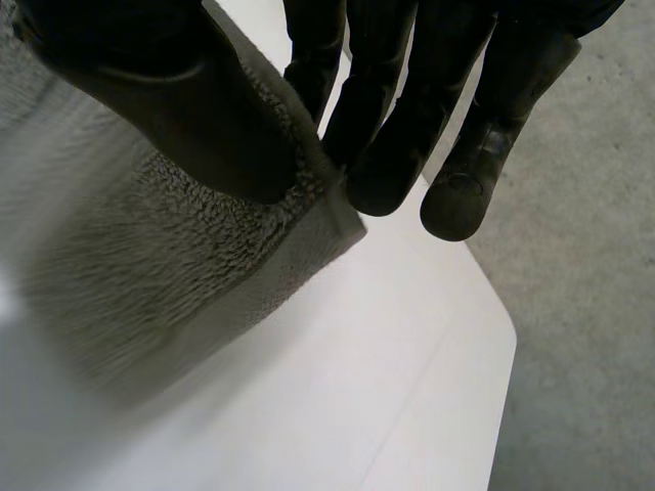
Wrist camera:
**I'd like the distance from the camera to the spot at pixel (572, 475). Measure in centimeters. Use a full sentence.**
Along the camera's viewing axis, the spot at pixel (572, 475) is 69.7 centimeters out.

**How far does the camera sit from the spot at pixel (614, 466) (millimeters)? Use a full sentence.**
Seen from the camera, the spot at pixel (614, 466) lies at a depth of 659 millimeters.

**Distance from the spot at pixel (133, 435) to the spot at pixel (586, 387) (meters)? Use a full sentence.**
The actual distance between the spot at pixel (586, 387) and the spot at pixel (133, 435) is close to 0.704 meters.

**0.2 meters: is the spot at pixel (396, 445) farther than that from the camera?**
yep

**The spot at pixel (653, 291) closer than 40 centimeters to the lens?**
nope

